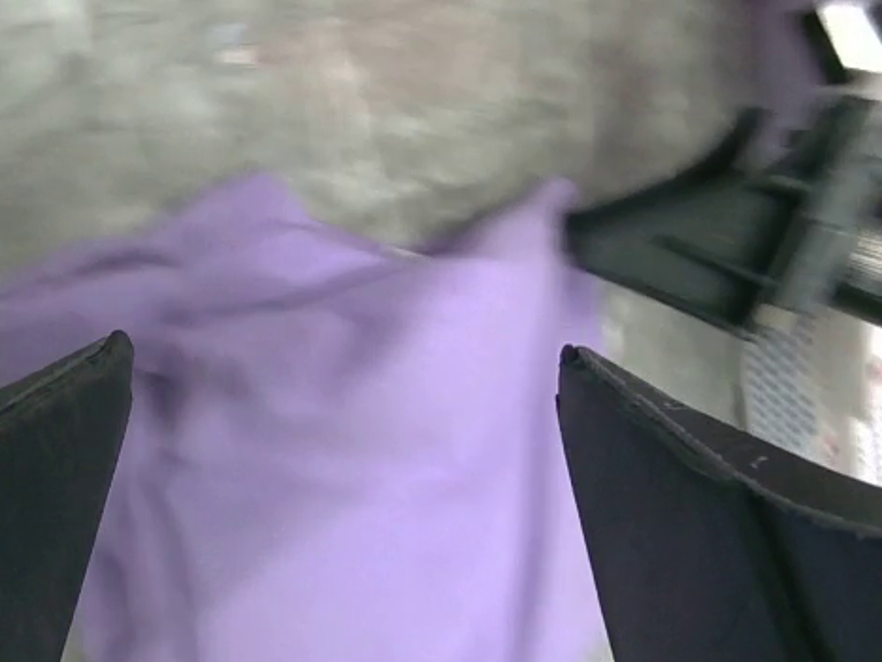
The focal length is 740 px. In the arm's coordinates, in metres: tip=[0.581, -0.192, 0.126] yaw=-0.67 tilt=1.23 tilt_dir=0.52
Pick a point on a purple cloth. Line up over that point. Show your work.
Purple cloth: pixel (340, 538)
Where the gripper would land: (114, 370)
Offset right in the picture ≈ 0.086 m
Offset up in the picture ≈ -0.056 m
Picture right, in the arm's axes = (cos(yaw), sin(yaw)) = (cos(-0.67), sin(-0.67)) = (0.784, -0.621)
Picture up, in the arm's axes = (-sin(yaw), cos(yaw)) = (0.621, 0.784)
Move = offset right * picture right + offset up * picture up = 0.086 * (0.784, -0.621) + (-0.056) * (0.621, 0.784) = (0.033, -0.097) m
Goal = tip + move = (0.581, -0.192) + (0.033, -0.097) = (0.614, -0.289) m
Length of the move = sqrt(0.033^2 + (-0.097)^2) = 0.102 m
Lined up to begin with (within 0.02 m)? 0.102 >= 0.02, so no
